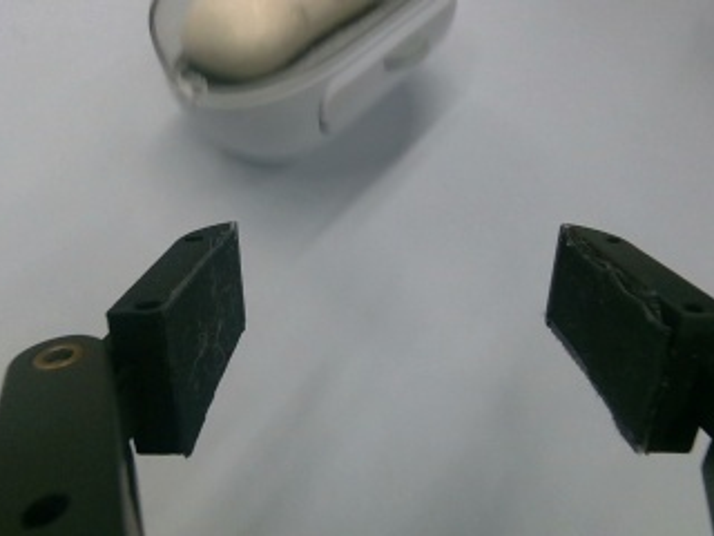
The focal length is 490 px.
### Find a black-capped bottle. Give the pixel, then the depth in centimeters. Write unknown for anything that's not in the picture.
unknown

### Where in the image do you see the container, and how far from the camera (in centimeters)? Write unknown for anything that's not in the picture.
(x=300, y=65), 16cm

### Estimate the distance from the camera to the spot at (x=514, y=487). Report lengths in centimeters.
18

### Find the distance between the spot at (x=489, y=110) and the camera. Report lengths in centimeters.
25

